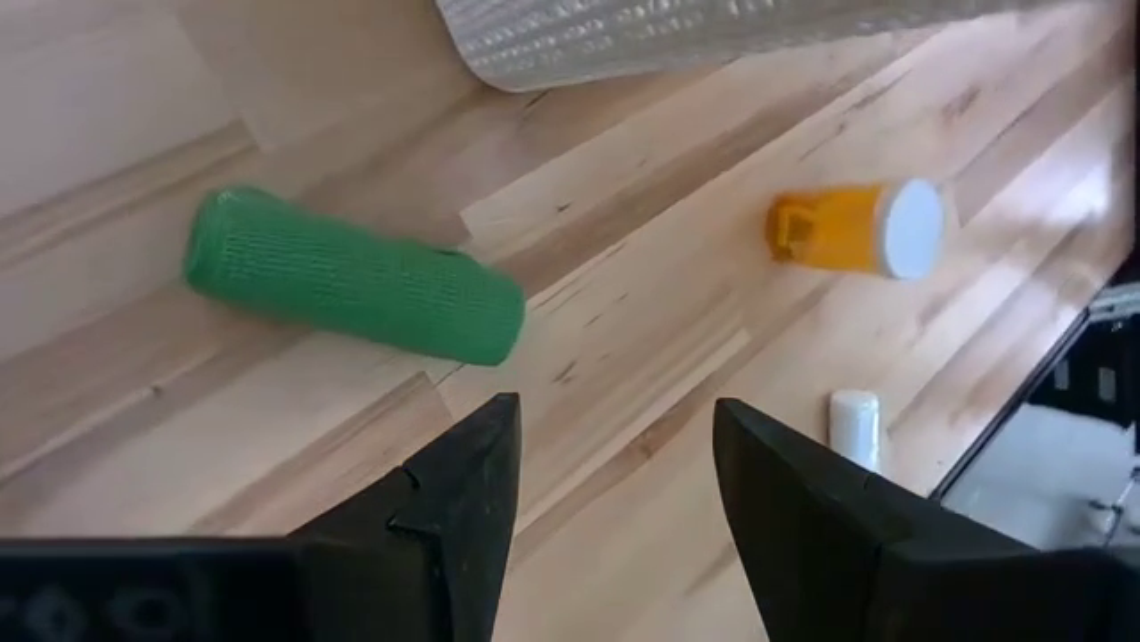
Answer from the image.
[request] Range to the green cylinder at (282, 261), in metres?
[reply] I'd estimate 0.162 metres.
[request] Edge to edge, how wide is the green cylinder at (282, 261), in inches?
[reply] 1.2 inches
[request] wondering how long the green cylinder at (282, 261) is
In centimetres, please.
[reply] It's 10.3 centimetres long.
